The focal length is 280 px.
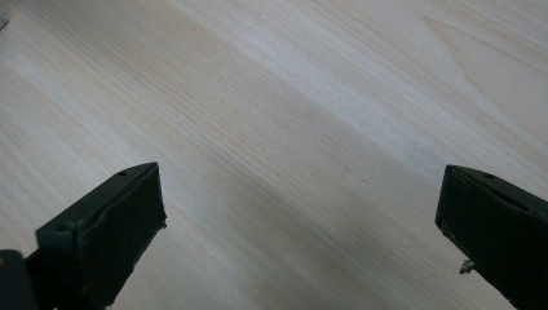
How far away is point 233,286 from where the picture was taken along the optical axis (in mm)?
124

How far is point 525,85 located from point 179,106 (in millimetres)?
167

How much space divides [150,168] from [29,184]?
0.339 feet

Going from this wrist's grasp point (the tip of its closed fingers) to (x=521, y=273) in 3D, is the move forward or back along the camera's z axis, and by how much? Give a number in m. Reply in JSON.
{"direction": "back", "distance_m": 0.051}

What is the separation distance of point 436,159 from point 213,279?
0.115 meters

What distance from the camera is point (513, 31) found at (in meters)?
0.136

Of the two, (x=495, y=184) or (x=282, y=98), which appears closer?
(x=495, y=184)

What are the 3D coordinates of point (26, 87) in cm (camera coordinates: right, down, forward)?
(-13.3, -3.6, 15.0)

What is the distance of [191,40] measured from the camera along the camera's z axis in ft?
0.485

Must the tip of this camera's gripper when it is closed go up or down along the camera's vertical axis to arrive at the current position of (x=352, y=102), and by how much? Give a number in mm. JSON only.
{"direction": "up", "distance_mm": 32}

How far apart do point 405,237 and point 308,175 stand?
5.0cm

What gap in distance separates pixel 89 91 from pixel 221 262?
11.2cm

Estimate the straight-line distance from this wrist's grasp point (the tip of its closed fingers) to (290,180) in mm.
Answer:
19

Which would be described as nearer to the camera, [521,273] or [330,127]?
[521,273]

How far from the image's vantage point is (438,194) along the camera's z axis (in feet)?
0.411

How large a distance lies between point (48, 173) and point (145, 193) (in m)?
0.099

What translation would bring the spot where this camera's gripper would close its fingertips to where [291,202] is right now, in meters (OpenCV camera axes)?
(-0.001, 0.015, 0.017)

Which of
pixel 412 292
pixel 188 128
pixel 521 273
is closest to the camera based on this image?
pixel 521 273

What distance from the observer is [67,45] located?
15.3 centimetres

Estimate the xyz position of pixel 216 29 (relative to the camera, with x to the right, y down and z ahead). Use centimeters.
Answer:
(-3.0, -6.6, 14.8)

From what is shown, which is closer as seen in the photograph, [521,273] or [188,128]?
[521,273]

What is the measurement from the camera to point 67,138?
0.143 metres

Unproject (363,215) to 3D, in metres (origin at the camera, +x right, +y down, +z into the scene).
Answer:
(0.040, 0.027, 0.126)

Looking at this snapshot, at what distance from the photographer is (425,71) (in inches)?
5.35

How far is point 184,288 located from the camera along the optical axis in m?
0.126

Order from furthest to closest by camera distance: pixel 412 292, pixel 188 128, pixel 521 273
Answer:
1. pixel 188 128
2. pixel 412 292
3. pixel 521 273

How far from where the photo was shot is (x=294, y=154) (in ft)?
0.437
